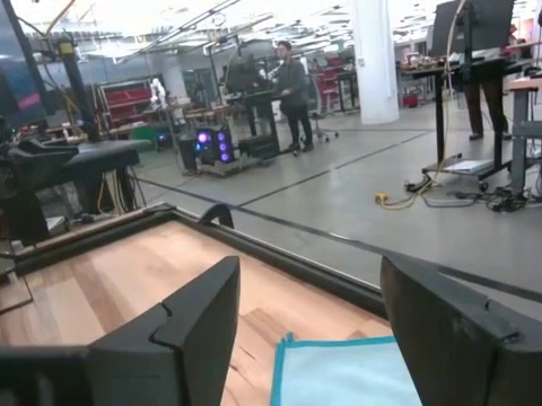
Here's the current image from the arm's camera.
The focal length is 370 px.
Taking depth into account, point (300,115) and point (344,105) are 1.7 meters apart.
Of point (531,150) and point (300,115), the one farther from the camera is point (300,115).
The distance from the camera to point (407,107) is 6.9 meters.
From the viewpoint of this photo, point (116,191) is 1.5 meters away.
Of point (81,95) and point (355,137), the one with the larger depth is point (355,137).
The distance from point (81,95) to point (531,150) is 2.8 meters.
